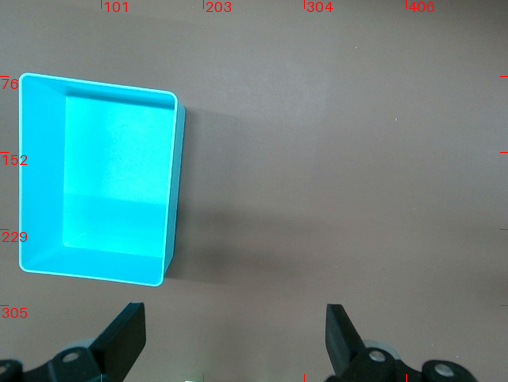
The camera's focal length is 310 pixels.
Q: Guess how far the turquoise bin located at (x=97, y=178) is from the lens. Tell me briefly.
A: It's about 0.577 m away.
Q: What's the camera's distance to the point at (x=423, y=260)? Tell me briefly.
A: Somewhere near 0.618 m.
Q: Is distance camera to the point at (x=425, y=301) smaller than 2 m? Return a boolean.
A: True
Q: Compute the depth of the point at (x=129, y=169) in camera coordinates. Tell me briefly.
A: It's 0.575 m away.
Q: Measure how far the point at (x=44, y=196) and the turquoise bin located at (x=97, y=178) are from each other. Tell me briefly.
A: Just about 0.090 m.
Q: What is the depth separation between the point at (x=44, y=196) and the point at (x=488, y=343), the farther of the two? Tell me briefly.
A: My estimate is 0.123 m.
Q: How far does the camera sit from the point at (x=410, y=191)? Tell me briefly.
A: 0.592 m from the camera.
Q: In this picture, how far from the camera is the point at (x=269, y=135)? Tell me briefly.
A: 0.570 m from the camera.
